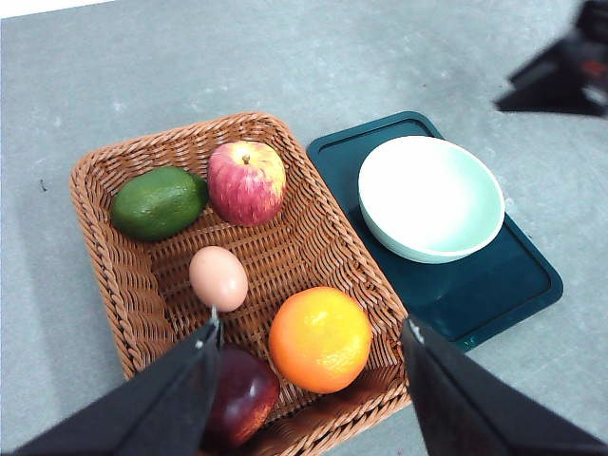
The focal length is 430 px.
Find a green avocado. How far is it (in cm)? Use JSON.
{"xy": [165, 199], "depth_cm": 36.4}
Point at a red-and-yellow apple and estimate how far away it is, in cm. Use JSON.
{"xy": [245, 173], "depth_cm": 36.2}
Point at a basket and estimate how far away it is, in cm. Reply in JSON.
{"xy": [309, 247], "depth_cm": 40.1}
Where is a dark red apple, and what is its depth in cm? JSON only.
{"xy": [248, 384], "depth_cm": 28.6}
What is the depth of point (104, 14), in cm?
58.1
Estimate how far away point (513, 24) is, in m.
0.685
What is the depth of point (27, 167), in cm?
43.8
